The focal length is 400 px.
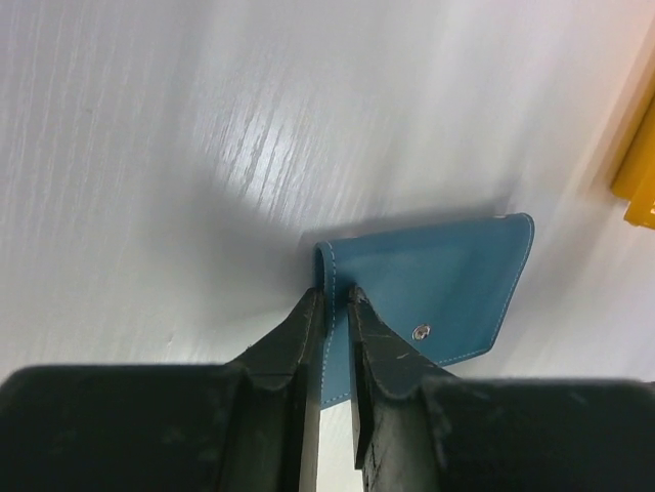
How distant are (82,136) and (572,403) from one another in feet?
0.359

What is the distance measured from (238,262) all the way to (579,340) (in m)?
0.299

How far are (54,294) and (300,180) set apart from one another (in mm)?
77

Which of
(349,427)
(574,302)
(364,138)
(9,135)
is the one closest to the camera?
(9,135)

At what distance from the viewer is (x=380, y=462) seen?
2.50 inches

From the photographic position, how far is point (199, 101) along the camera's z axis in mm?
106

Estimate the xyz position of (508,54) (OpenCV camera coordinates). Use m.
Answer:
(0.068, -0.074, 0.152)

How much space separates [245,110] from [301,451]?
8.8cm

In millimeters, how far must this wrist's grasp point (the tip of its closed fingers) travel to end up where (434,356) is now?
68

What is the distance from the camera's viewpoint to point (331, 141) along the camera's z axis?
0.427 ft

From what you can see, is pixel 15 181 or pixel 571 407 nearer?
pixel 571 407

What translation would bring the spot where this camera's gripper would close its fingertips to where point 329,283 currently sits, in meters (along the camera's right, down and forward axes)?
(-0.002, -0.006, -0.010)

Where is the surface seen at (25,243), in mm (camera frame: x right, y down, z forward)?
(-77, -1, 99)

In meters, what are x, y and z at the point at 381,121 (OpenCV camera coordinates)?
(0.017, -0.043, 0.136)

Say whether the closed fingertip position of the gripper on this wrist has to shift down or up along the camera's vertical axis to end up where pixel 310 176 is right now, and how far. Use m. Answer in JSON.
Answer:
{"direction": "up", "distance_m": 0.042}

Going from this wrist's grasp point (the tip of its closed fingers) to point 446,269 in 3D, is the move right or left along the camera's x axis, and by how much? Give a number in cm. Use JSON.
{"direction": "right", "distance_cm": 4.6}

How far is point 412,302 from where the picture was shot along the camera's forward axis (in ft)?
0.537

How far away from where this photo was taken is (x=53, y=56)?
0.087 m

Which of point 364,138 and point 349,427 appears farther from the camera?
point 349,427

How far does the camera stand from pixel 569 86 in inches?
7.03

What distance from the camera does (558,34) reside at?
162mm

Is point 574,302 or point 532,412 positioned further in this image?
point 574,302

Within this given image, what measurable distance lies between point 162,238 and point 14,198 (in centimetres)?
3.5

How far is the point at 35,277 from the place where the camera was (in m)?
0.103

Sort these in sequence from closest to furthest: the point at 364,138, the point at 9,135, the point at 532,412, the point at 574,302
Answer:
the point at 532,412 < the point at 9,135 < the point at 364,138 < the point at 574,302

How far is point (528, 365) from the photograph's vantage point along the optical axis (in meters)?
0.283

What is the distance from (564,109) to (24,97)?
0.202 m
